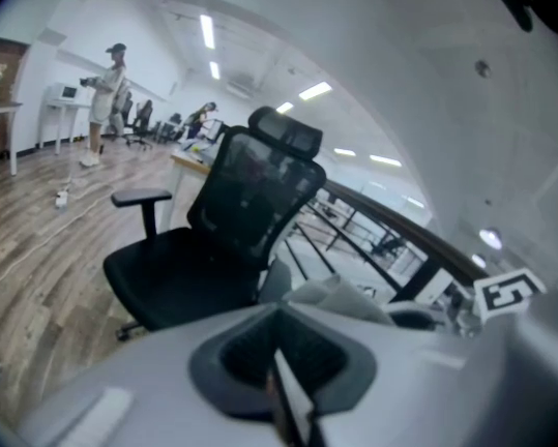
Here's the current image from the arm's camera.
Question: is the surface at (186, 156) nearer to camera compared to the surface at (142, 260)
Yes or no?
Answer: No

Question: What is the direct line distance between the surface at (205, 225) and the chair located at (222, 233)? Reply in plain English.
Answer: About 9.6 centimeters apart.

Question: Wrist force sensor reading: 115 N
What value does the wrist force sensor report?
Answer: The wrist force sensor reports 115 N.

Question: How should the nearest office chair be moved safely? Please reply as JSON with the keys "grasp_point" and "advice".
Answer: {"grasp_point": "armrest or backrest frame", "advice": "Push or pull it slowly along the floor, as it may roll or swivel, and avoid gripping the mesh."}

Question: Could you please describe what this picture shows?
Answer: The picture shows a wide-angle, tilted view of a bright office with a wooden-patterned floor, furniture, ceiling lights and people in the background.

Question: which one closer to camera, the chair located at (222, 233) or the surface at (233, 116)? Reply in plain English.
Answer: The chair located at (222, 233), I think.

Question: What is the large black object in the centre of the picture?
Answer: It is an office chair with a mesh back, a headrest and an armrest.

